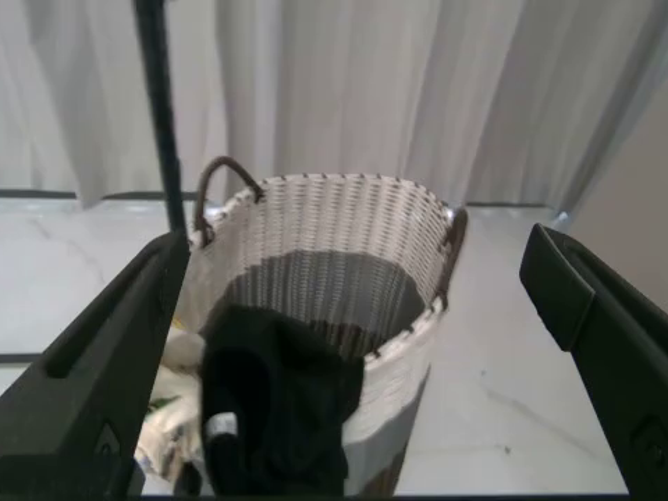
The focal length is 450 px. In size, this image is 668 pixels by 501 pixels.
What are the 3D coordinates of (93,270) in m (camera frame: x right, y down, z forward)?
(-0.624, 0.052, 1.147)

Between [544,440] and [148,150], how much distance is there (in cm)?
129.7

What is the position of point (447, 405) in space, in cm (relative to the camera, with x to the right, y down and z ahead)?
(23.1, 31.8, 92.8)

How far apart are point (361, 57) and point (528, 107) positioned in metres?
0.589

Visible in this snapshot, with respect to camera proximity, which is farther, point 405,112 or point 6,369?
point 405,112

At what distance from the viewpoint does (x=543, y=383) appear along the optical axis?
1.008 m

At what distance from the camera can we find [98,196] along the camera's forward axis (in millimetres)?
1388

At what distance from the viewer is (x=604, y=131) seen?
4.962 feet

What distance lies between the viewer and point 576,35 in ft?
4.518

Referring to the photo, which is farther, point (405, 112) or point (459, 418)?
point (405, 112)

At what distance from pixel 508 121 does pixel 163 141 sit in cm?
125.6

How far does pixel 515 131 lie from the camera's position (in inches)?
59.89

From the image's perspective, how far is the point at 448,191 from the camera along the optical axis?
158.3cm

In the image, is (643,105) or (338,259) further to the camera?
(643,105)

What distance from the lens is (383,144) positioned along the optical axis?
147.3cm

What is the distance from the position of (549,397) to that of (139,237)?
112.5 cm

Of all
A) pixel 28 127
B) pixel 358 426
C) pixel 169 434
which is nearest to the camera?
pixel 169 434

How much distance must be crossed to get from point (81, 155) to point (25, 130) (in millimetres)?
184

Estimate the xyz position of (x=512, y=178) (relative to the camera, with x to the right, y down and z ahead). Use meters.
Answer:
(0.638, -0.258, 1.628)

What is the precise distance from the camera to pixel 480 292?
1248 mm

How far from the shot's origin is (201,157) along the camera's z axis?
4.638 feet

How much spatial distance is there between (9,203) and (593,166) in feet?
6.239

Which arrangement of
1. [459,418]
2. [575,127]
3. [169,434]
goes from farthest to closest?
[575,127] > [459,418] > [169,434]
